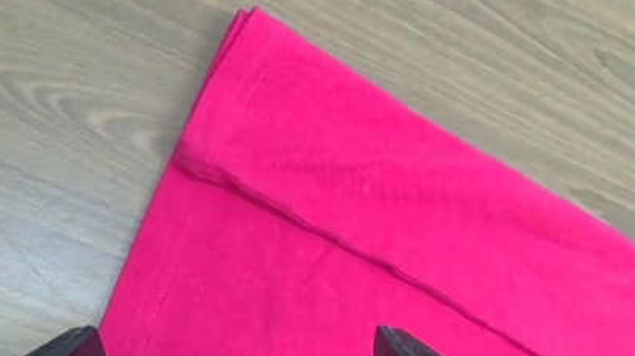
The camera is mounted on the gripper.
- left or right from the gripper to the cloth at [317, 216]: right
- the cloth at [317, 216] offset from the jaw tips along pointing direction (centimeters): 13.7
